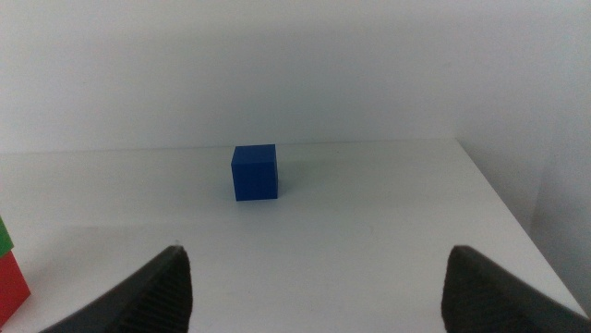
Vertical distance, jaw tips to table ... 0.184 meters.
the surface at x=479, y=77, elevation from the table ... 0.100 meters.
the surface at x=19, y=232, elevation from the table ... 0.000 meters.
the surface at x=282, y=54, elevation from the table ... 0.138 meters.
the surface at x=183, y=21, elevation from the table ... 0.185 meters.
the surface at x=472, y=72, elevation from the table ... 0.107 meters.
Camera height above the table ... 0.265 meters.
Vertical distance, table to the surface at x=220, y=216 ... 0.000 meters.
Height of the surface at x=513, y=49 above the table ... 0.139 meters.
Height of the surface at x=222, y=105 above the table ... 0.063 meters.
